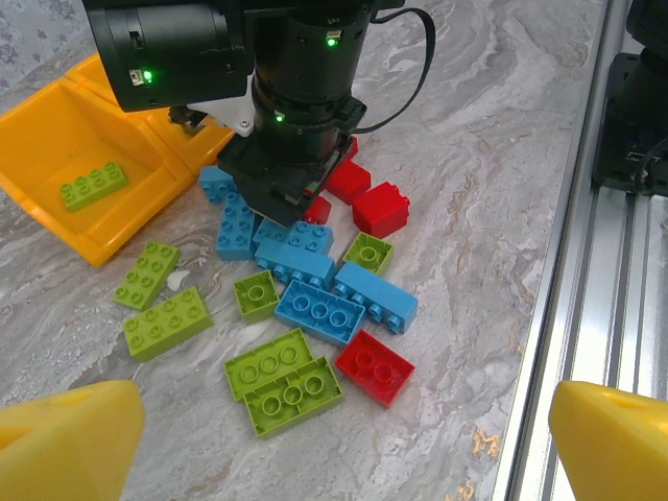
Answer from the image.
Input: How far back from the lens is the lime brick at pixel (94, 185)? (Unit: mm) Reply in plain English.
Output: Measured from the camera, the lime brick at pixel (94, 185) is 419 millimetres away.
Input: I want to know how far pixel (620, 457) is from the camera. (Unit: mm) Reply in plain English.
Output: From where the picture was taken, pixel (620, 457) is about 71 millimetres away.
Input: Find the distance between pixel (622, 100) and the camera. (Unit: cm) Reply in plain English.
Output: Along the camera's viewing axis, pixel (622, 100) is 39.6 centimetres out.
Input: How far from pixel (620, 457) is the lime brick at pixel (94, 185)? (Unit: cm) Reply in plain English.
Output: Straight-line distance, the lime brick at pixel (94, 185) to pixel (620, 457): 47.2 centimetres.
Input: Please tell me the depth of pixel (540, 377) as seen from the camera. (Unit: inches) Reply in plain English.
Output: Pixel (540, 377) sits 11.6 inches from the camera.
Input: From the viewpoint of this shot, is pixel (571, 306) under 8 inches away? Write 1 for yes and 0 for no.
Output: 0
